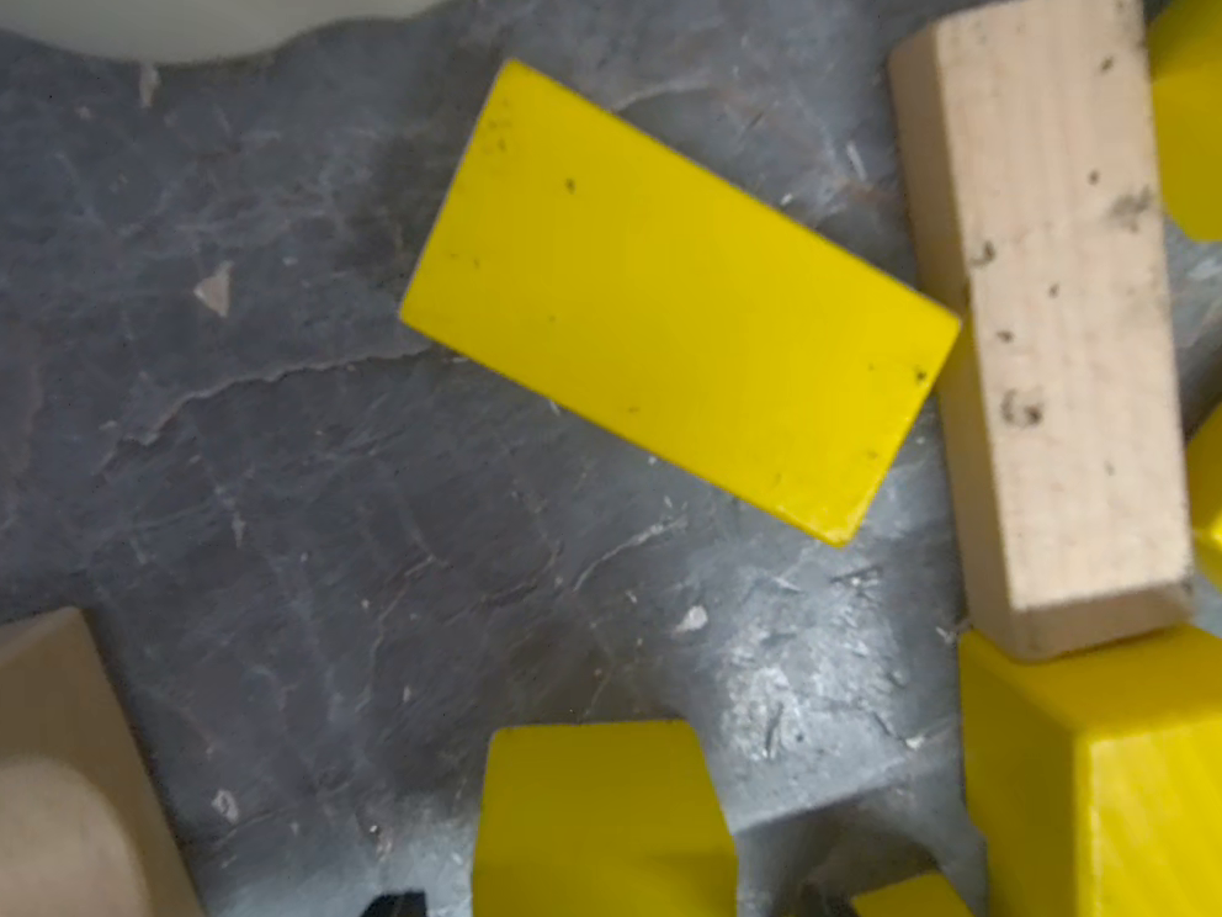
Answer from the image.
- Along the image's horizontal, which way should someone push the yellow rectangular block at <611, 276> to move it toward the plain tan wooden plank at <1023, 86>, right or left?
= right
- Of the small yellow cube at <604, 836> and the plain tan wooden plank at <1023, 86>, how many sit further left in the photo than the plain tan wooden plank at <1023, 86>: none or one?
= one
